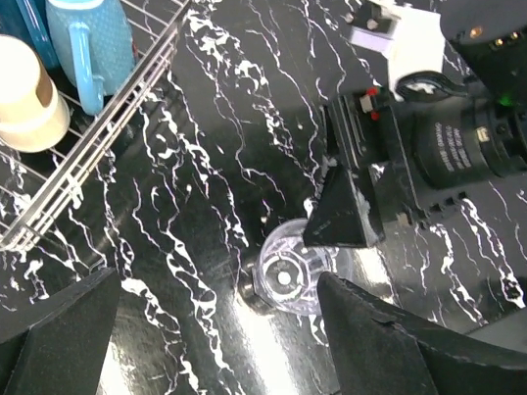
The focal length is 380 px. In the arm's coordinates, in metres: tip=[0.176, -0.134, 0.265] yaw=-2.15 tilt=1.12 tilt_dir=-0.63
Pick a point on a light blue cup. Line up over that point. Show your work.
Light blue cup: pixel (88, 26)
Spot straight below the gripper: (194, 311)
Gap right in the picture ≈ -0.104 m
Gap up in the picture ≈ 0.233 m
Picture right, in the arm's axes = (cos(yaw), sin(yaw)) = (cos(-2.15), sin(-2.15)) = (-0.547, -0.837)
Picture up, in the arm's axes = (-sin(yaw), cos(yaw)) = (0.837, -0.547)
Move = gap right × picture right + gap up × picture up = -0.104 × (-0.547, -0.837) + 0.233 × (0.837, -0.547) = (0.252, -0.040) m
New position = tip + move = (0.176, -0.134) + (0.252, -0.040) = (0.428, -0.174) m
Length of the move = √(0.252² + (-0.040)²) = 0.255 m
Lined up before moving (within 0.02 m)? 0.255 ≥ 0.02, so no
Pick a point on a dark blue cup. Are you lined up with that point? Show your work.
Dark blue cup: pixel (19, 13)
Spot straight below the gripper: (194, 311)
Gap right in the picture ≈ -0.179 m
Gap up in the picture ≈ 0.270 m
Picture right, in the arm's axes = (cos(yaw), sin(yaw)) = (cos(-2.15), sin(-2.15)) = (-0.547, -0.837)
Picture up, in the arm's axes = (-sin(yaw), cos(yaw)) = (0.837, -0.547)
Move = gap right × picture right + gap up × picture up = -0.179 × (-0.547, -0.837) + 0.270 × (0.837, -0.547) = (0.324, 0.002) m
New position = tip + move = (0.176, -0.134) + (0.324, 0.002) = (0.500, -0.132) m
Length of the move = √(0.324² + 0.002²) = 0.324 m
Lined up (within 0.02 m)? 0.324 ≥ 0.02, so no
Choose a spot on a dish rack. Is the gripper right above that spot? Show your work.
Dish rack: pixel (5, 216)
Spot straight below the gripper: (194, 311)
Gap right in the picture ≈ -0.201 m
Gap up in the picture ≈ 0.094 m
Picture right, in the arm's axes = (cos(yaw), sin(yaw)) = (cos(-2.15), sin(-2.15)) = (-0.547, -0.837)
Picture up, in the arm's axes = (-sin(yaw), cos(yaw)) = (0.837, -0.547)
Move = gap right × picture right + gap up × picture up = -0.201 × (-0.547, -0.837) + 0.094 × (0.837, -0.547) = (0.189, 0.117) m
New position = tip + move = (0.176, -0.134) + (0.189, 0.117) = (0.365, -0.017) m
Length of the move = √(0.189² + 0.117²) = 0.222 m
Lined up (within 0.02 m)? 0.222 ≥ 0.02, so no
